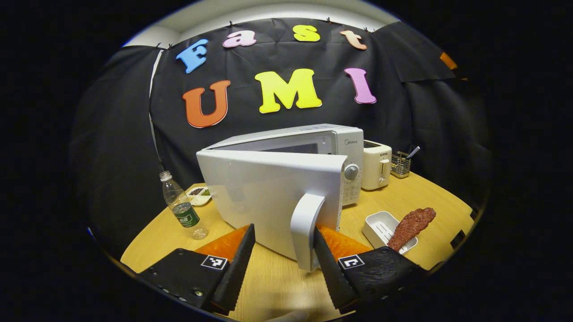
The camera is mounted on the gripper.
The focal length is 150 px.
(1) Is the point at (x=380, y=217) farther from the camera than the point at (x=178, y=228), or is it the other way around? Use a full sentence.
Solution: Depth comparison of the point at (x=380, y=217) and the point at (x=178, y=228): the farther is the point at (x=178, y=228).
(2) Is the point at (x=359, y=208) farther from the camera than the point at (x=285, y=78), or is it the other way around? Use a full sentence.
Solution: Depth comparison of the point at (x=359, y=208) and the point at (x=285, y=78): the farther is the point at (x=285, y=78).
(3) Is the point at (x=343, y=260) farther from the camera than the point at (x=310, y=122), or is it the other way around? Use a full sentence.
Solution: Depth comparison of the point at (x=343, y=260) and the point at (x=310, y=122): the farther is the point at (x=310, y=122).
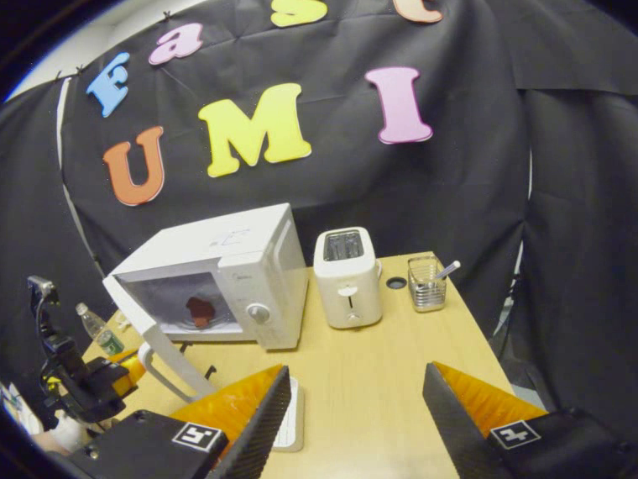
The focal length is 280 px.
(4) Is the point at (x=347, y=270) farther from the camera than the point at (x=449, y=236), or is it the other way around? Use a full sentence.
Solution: Depth comparison of the point at (x=347, y=270) and the point at (x=449, y=236): the farther is the point at (x=449, y=236).
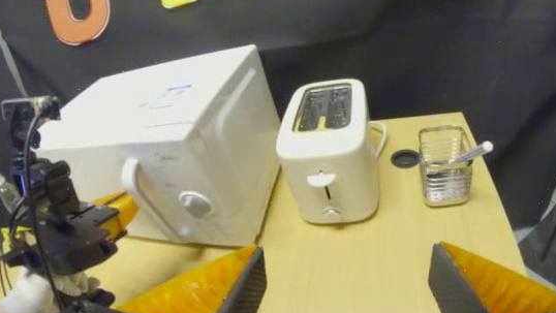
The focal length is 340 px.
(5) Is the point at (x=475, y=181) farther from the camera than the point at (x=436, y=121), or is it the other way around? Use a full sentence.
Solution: Depth comparison of the point at (x=475, y=181) and the point at (x=436, y=121): the farther is the point at (x=436, y=121).
